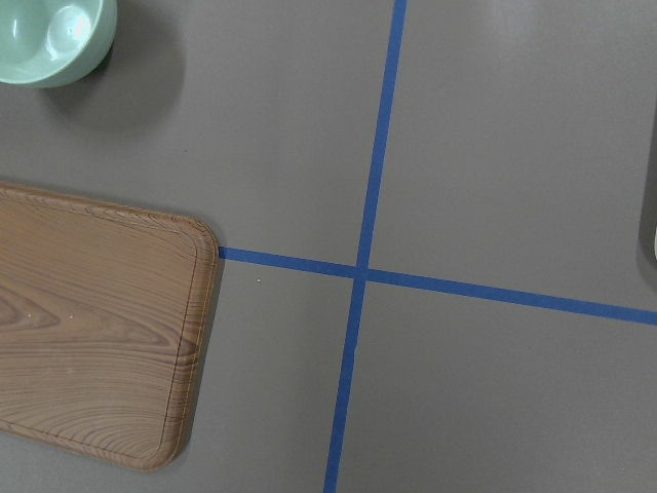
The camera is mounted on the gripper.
(1) What's the camera's distance to point (399, 251)? Report lengths in centimeters. Digits only.
Solution: 38.3
(2) Find the depth of point (357, 271). Report lengths in centimeters. Digits only.
Solution: 38.7
(3) Distance of point (122, 422) from the lens? Report lengths in centimeters. Digits only.
Solution: 39.4
(4) Depth estimate for point (169, 402), please. Report lengths in centimeters. Digits only.
Solution: 38.9
(5) how far away is point (387, 24) from the camera in this shot
Report lengths in centimeters. Digits only.
Solution: 38.8
(6) How far from the camera would you say point (499, 222) is? Report lengths in centimeters. Digits only.
Solution: 37.4
(7) How far off is point (465, 439) from whoever took this picture? Report lengths in centimeters. Digits only.
Solution: 37.3
(8) From point (387, 24), how far is point (399, 251)? Report lengths in centimeters. Digits only.
Solution: 18.5
